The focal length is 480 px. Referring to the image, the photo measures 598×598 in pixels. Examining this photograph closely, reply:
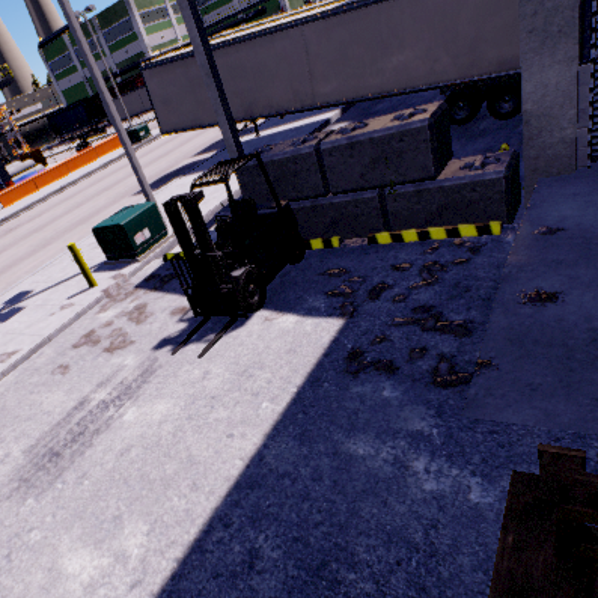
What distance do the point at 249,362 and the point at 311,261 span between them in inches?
124

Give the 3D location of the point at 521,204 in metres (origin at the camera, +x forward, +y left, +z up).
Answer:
(9.32, -3.78, 1.56)

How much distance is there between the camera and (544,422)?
480 cm

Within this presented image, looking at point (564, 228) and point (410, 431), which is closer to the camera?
point (410, 431)

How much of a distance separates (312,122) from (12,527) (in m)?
19.4

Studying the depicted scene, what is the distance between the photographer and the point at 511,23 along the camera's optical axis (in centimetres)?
1524

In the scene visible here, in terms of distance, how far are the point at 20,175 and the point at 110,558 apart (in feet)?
165

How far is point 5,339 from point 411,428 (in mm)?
9617

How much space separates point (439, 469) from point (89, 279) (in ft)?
32.2

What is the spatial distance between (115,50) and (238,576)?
303 ft

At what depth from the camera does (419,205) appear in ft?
29.6

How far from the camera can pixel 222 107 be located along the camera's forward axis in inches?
425

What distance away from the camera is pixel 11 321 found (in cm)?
1137

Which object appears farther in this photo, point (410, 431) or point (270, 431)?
point (270, 431)

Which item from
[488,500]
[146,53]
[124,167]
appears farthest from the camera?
[146,53]

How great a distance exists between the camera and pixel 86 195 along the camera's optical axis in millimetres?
27064

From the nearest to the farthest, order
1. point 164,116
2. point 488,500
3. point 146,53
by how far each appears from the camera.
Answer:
point 488,500 < point 164,116 < point 146,53

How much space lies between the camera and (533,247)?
693 centimetres

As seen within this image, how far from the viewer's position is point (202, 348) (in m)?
7.78

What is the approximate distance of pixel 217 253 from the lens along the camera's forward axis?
7534 millimetres

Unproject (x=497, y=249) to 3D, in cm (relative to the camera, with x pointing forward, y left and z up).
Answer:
(796, -293, 68)

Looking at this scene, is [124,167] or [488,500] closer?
[488,500]

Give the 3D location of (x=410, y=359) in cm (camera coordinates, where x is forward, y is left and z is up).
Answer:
(616, -133, -78)
